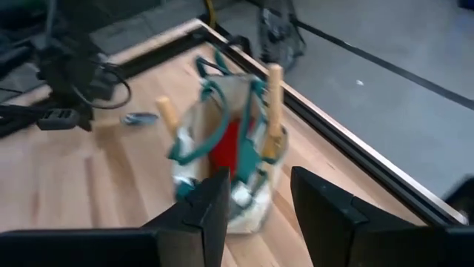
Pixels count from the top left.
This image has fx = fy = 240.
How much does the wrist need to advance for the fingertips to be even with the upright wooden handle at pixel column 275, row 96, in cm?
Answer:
That'd be 19.8 centimetres.
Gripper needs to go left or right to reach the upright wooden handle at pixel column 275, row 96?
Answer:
Hmm, right.
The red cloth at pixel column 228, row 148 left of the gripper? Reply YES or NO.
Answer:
YES
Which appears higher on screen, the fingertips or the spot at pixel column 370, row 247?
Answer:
In the image, the fingertips appear higher than the spot at pixel column 370, row 247.
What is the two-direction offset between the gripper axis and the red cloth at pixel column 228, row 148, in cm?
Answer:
It's 3.1 centimetres left and 9.2 centimetres down.
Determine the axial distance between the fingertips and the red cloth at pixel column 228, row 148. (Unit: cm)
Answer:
Around 23.7 centimetres forward.
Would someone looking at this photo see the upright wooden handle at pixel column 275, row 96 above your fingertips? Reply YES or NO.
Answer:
YES.
